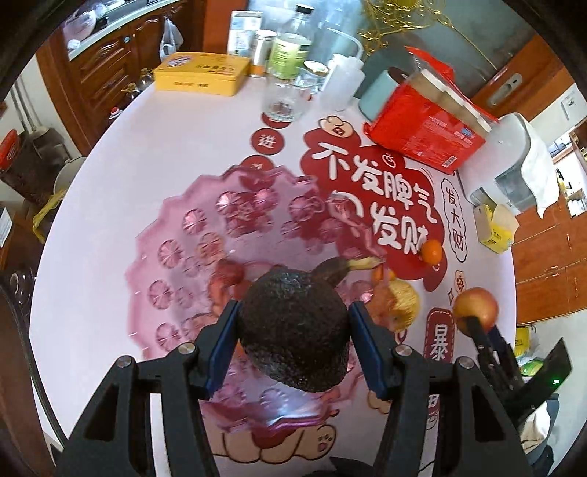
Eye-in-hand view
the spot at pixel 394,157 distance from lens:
42.1 centimetres
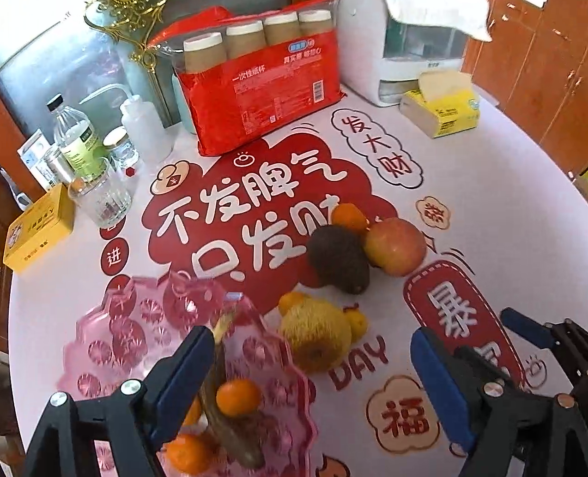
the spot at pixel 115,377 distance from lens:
24.8 centimetres
